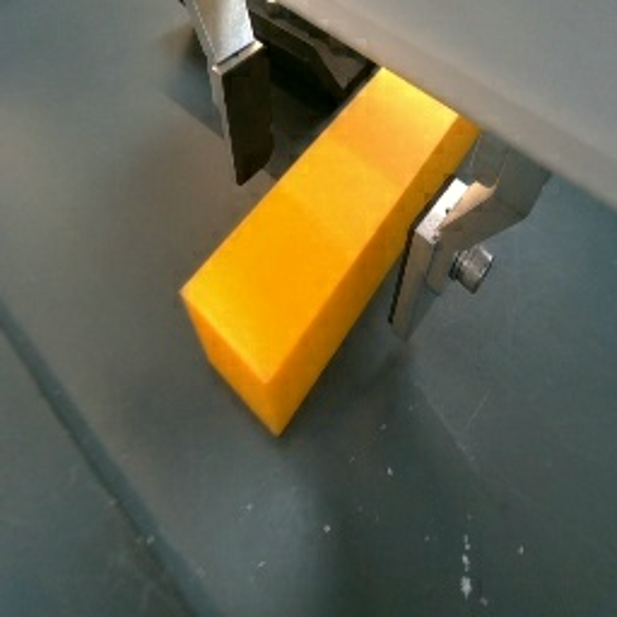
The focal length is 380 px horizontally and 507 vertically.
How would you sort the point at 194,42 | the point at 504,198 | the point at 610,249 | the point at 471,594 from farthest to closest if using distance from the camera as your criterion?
the point at 194,42 > the point at 610,249 > the point at 471,594 > the point at 504,198

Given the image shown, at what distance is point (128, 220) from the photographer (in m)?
0.18

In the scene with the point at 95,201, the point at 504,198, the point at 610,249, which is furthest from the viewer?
the point at 95,201

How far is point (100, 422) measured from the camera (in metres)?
0.14

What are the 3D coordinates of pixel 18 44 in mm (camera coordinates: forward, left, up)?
(247, 187, 131)

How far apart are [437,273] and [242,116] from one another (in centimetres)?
8.8

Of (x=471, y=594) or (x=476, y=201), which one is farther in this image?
(x=471, y=594)

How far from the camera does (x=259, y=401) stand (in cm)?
12.0

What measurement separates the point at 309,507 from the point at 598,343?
0.400ft

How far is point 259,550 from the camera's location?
120 mm

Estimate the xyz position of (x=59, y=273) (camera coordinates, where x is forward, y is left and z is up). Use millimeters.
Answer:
(169, 110, 12)

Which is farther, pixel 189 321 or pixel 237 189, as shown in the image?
pixel 237 189

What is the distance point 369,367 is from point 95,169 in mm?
160

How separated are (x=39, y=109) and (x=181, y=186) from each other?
10.6 cm

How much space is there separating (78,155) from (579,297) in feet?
0.81

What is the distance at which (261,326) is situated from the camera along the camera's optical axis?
11.1 cm

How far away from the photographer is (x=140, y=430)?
0.14 meters

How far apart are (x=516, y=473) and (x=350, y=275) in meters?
0.08

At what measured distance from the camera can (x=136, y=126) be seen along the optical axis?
0.683 ft

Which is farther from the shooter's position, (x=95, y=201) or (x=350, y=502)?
(x=95, y=201)

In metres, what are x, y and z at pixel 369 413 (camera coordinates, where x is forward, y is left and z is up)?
(0.138, -0.025, -0.029)

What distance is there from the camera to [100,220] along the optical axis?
0.592 feet

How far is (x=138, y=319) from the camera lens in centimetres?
15.7
